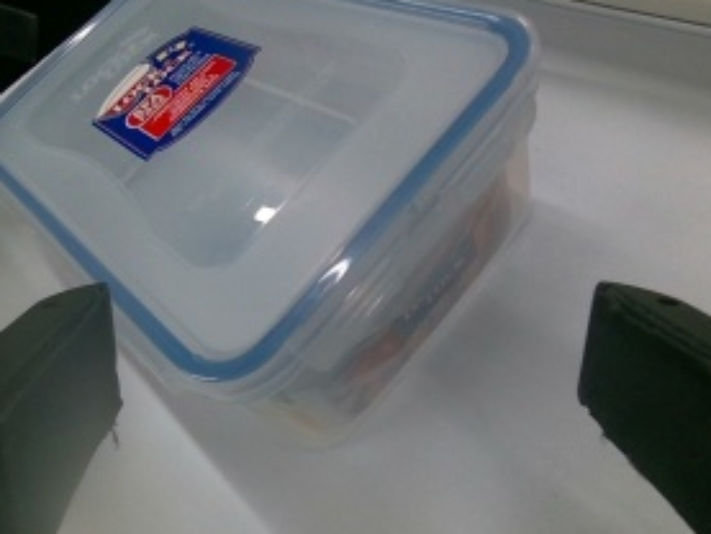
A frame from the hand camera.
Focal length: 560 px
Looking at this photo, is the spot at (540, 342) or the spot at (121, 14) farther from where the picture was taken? spot at (121, 14)
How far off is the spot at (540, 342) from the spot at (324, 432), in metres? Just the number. 0.069
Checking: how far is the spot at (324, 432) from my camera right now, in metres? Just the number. 0.169
